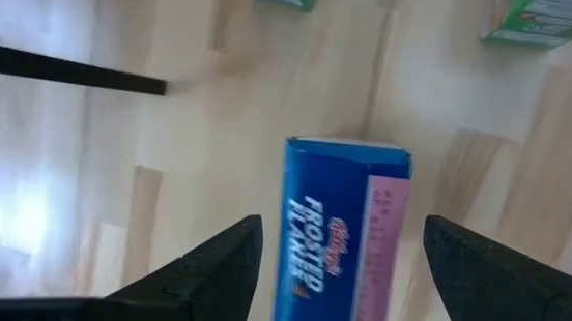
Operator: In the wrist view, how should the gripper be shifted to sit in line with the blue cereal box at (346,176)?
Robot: right 0.0 cm, up 1.8 cm
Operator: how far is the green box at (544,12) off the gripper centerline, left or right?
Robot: right 9.4 cm
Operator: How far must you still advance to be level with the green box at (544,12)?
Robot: 6.9 cm
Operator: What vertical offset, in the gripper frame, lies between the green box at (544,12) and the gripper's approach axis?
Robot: up 7.1 cm
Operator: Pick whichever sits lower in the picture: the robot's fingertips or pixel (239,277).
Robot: pixel (239,277)
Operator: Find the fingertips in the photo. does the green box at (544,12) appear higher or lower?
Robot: higher
